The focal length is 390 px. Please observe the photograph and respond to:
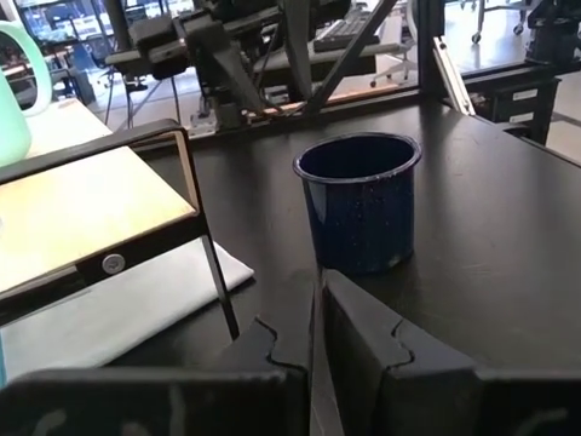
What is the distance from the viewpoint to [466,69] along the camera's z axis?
2.477 feet

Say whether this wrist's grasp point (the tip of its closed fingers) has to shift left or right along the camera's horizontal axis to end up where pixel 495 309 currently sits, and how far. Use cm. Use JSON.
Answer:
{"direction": "right", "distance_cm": 13.2}

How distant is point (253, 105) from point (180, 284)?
0.163 m

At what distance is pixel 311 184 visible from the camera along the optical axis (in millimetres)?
292

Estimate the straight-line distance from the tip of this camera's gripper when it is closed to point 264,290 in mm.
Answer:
217

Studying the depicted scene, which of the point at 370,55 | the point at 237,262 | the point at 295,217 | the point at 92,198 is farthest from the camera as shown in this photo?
the point at 370,55

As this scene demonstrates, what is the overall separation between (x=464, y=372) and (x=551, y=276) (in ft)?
0.986

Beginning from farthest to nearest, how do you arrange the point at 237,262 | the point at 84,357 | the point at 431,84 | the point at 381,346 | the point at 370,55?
the point at 370,55, the point at 431,84, the point at 237,262, the point at 84,357, the point at 381,346

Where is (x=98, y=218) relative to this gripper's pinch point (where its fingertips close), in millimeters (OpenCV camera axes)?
(-82, -20, 40)

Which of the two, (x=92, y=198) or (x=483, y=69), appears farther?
(x=483, y=69)

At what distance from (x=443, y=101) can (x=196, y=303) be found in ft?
1.818

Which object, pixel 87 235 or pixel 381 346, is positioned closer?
pixel 381 346

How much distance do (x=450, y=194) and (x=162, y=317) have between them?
11.86 inches

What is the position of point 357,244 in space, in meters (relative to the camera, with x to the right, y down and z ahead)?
(0.051, 0.020, 0.303)

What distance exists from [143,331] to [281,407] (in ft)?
0.948

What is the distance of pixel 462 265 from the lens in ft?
1.016

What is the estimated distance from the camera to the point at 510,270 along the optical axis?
29.7 cm

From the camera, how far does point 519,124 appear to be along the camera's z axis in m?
0.735

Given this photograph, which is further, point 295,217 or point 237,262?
point 295,217

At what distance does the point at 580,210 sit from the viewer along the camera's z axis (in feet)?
1.138

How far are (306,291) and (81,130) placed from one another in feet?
0.801

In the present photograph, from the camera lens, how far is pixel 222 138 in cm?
68.0

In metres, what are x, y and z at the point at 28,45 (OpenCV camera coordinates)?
(-0.182, -0.120, 0.267)

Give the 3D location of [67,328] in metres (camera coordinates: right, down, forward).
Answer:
(-0.180, 0.089, 0.308)

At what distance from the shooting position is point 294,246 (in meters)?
0.369

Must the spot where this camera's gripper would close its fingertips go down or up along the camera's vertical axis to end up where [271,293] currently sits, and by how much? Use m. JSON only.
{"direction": "down", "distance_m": 0.041}

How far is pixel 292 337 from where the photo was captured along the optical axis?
2.64 inches
